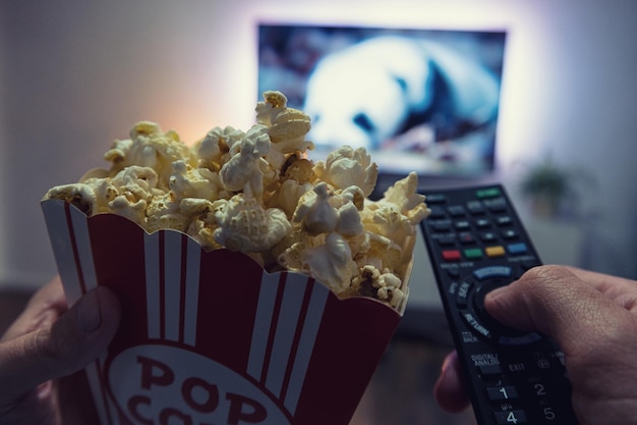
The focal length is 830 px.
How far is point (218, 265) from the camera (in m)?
0.975
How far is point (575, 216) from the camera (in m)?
3.715
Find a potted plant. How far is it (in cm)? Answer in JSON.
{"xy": [552, 187], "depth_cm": 349.1}
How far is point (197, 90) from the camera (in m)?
3.639
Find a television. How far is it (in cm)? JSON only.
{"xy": [391, 92], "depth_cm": 345.7}
